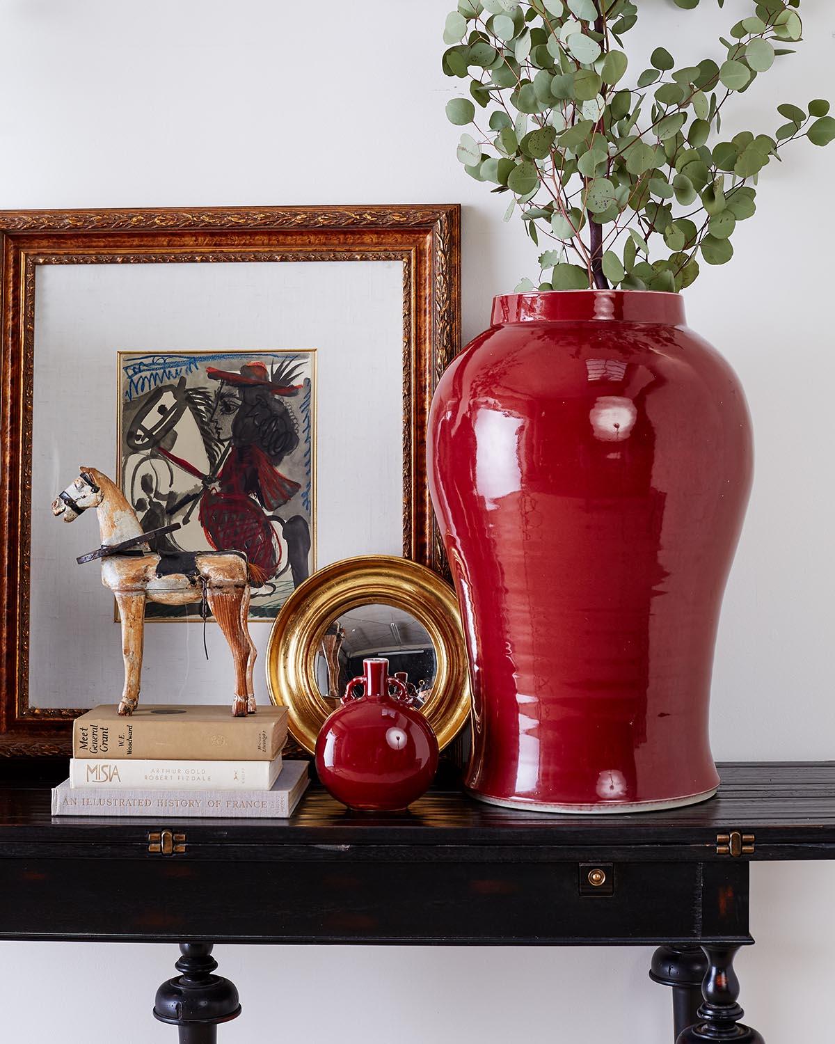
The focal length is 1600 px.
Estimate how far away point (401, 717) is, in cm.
183.2
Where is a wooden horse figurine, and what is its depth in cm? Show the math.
Position in the image: (163, 582)
Endpoints: (71, 482), (255, 708)
Apparent size = √((255 − 71)² + (708 − 482)²) = 291 px
True size ≈ 35.9 cm
Distance from the camera = focal length × true size ÷ apparent size = 1600 × 35.9 ÷ 291 = 197.4 cm
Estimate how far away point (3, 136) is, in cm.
218.4
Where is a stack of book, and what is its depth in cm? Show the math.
Position in the image: (179, 764)
Endpoints: (71, 764), (305, 762)
Apparent size = √((305 − 71)² + (764 − 762)²) = 234 px
True size ≈ 27.0 cm
Distance from the camera = focal length × true size ÷ apparent size = 1600 × 27.0 ÷ 234 = 184.6 cm
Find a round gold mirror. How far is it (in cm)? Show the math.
Position in the image: (362, 632)
Endpoints: (268, 649), (463, 636)
Apparent size = √((463 − 268)² + (649 − 636)²) = 195 px
True size ≈ 25.4 cm
Distance from the camera = focal length × true size ÷ apparent size = 1600 × 25.4 ÷ 195 = 208.4 cm
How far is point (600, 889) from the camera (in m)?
1.796
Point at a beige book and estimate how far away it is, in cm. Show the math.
Position in the image: (188, 799)
Endpoints: (52, 805), (303, 793)
Apparent size = √((303 − 52)² + (805 − 793)²) = 251 px
True size ≈ 28.9 cm
Distance from the camera = focal length × true size ÷ apparent size = 1600 × 28.9 ÷ 251 = 184.2 cm
